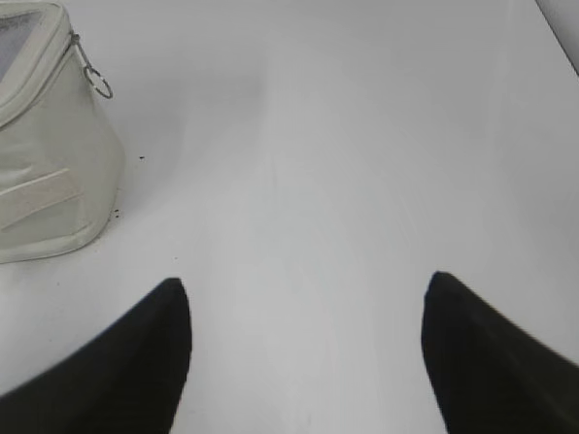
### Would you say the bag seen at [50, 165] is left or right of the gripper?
Hmm, left.

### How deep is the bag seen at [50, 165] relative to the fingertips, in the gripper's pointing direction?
Close to 8 inches.

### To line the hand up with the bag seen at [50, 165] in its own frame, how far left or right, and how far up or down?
Move the gripper 7 inches left and 1 inch down.

